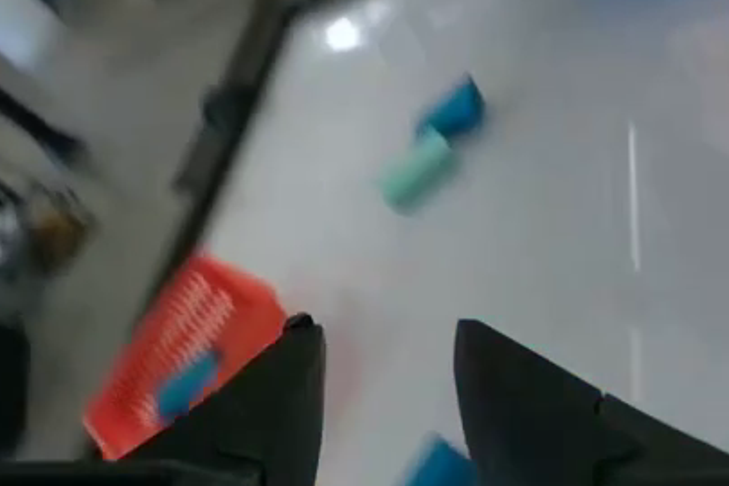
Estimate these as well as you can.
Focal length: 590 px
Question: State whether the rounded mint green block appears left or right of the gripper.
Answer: right

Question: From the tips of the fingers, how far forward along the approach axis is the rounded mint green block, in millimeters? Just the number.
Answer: 333

